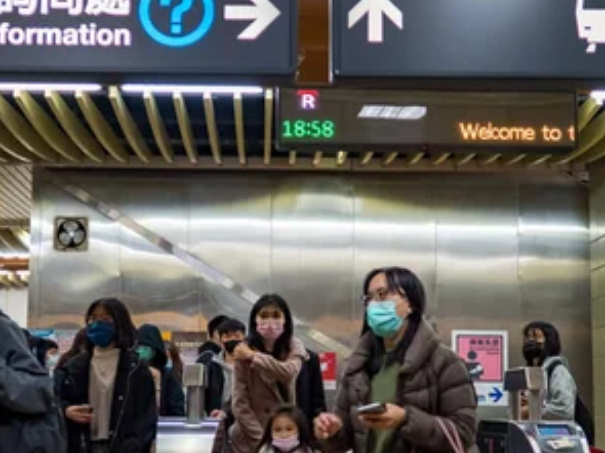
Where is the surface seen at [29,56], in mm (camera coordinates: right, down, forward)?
(-1027, -639, 3769)

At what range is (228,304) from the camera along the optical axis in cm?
1021

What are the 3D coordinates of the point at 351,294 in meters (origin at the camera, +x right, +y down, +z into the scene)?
(0.51, 0.71, 10.32)

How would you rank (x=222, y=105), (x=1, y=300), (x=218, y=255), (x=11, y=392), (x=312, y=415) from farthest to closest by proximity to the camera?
(x=1, y=300)
(x=218, y=255)
(x=222, y=105)
(x=312, y=415)
(x=11, y=392)

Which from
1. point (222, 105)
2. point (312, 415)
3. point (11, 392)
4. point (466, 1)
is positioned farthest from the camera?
point (222, 105)

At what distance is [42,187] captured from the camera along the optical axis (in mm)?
10403

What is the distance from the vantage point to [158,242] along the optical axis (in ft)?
34.0

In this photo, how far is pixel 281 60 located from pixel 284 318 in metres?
1.34

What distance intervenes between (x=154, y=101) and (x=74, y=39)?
4555mm

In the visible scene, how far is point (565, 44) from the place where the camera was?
12.6 feet

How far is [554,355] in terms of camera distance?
5774 mm

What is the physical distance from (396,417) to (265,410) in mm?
1969

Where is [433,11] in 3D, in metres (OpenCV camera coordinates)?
(0.51, -0.83, 3.88)

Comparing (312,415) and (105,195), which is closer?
(312,415)

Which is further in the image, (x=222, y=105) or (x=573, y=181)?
(x=573, y=181)

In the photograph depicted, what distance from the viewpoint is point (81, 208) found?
10.4 metres

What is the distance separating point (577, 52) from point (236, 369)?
2.10 metres

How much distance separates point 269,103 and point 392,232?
267cm

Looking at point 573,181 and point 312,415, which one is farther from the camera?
point 573,181

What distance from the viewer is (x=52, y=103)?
8007 millimetres

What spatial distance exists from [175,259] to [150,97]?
104 inches

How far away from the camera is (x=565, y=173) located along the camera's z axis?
10540 millimetres

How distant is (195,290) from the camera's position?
10.3 metres
